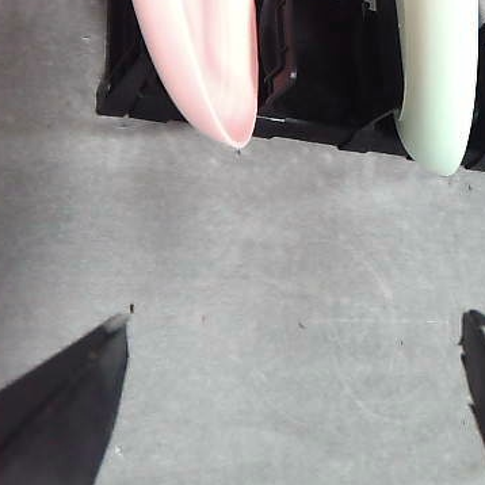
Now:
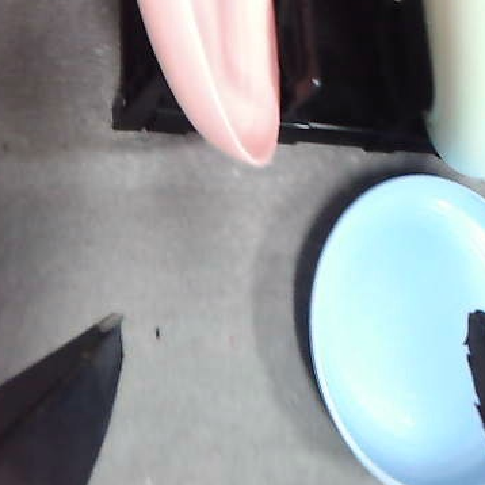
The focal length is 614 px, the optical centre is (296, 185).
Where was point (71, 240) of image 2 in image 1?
[51, 215]
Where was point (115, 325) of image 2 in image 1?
on the gripper
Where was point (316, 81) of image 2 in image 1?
[293, 75]
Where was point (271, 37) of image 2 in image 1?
[252, 33]
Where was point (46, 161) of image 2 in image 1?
[31, 139]
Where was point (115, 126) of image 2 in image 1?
[99, 111]
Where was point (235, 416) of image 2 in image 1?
[203, 393]
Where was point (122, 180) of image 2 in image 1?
[104, 162]
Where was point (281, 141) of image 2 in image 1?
[258, 133]
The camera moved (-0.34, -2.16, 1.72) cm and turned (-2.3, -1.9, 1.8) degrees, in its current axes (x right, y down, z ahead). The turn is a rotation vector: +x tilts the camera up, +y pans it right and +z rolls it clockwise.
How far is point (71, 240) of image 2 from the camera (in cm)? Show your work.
Match in image 1: (51, 215)
Lens distortion: small
With the camera's turn undone = (51, 215) rotated by (2.3, 1.9, -1.8) degrees = (75, 197)
Parallax in y = 197 - 240 = -43 px
Pixels from centre = 197 - 185 = 12 px
Depth = (focal length * move down - pixels from centre * move ahead) / parallax = (614 * (-2.16) - 12 * 1.72) / (-43) = (-1326.24 - 20.64) / (-43) = -1346.88 / (-43) = 31.3 cm
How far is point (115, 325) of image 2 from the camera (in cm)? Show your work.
Match in image 1: it moves with the camera, so can't triangulate
Depth by eye ≈ 12.0 cm
